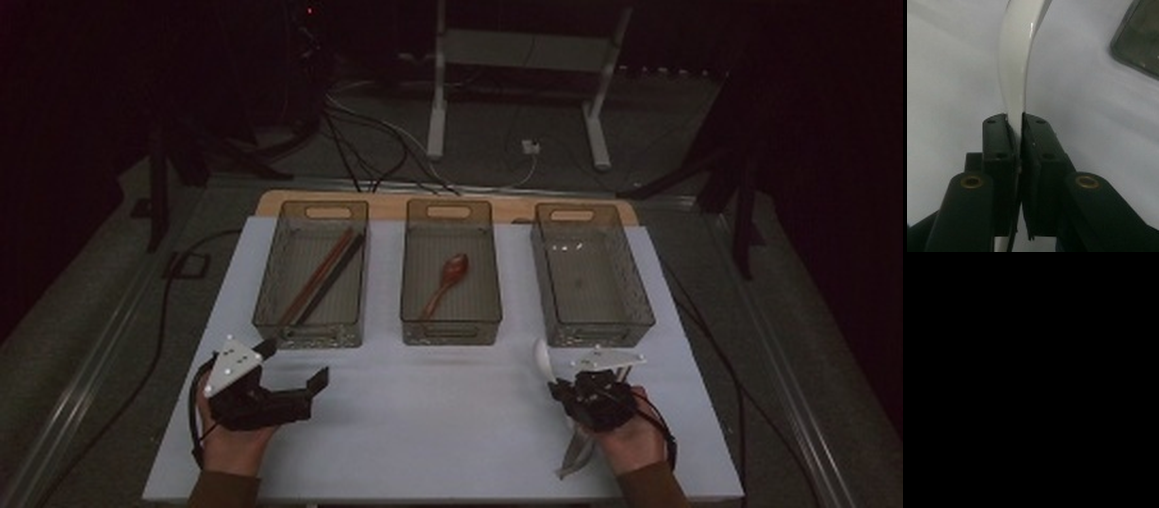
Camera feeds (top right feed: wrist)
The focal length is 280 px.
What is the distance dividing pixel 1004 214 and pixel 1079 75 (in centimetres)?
10.4

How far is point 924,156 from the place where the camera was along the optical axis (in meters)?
0.134

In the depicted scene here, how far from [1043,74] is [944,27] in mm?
69

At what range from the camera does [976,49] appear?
162mm

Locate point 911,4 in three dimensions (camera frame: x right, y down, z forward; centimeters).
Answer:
(-7.9, -8.0, 17.1)

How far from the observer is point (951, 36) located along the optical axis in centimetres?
16.4

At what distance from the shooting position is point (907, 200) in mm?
125

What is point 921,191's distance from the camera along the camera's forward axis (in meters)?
0.128

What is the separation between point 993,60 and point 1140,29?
0.249ft

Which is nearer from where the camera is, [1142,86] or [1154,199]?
[1154,199]

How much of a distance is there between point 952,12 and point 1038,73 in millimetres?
70

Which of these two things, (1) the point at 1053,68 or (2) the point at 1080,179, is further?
(1) the point at 1053,68

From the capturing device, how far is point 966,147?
13.8cm

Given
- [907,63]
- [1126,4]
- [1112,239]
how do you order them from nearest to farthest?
1. [1112,239]
2. [907,63]
3. [1126,4]

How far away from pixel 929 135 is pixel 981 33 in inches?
2.78

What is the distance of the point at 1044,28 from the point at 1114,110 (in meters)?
0.064

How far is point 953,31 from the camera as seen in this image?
16.6 centimetres

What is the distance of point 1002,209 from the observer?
77mm

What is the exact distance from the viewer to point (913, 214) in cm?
12.3

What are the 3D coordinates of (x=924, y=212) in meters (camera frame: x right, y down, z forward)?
(-0.051, 0.041, 0.124)

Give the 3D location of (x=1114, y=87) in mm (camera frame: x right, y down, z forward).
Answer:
(43, -21, 160)

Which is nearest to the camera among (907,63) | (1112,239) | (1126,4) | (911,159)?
(1112,239)
